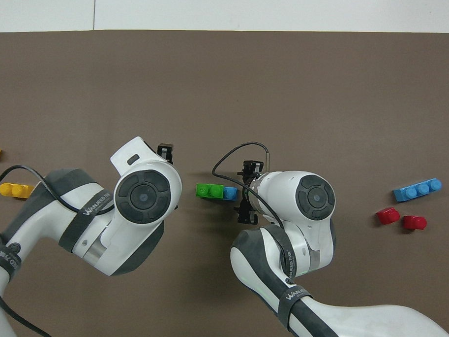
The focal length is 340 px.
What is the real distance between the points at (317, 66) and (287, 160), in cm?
26.4
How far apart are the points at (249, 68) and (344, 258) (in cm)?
54.3
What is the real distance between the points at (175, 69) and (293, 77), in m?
0.313
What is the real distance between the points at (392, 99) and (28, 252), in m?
0.863
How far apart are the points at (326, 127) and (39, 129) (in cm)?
74.8
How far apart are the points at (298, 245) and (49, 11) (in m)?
0.902
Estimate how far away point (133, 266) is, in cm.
47.4
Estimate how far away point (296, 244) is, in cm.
53.9
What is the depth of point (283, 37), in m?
0.894
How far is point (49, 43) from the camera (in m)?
0.895
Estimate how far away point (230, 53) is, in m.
0.892
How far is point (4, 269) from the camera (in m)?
0.386
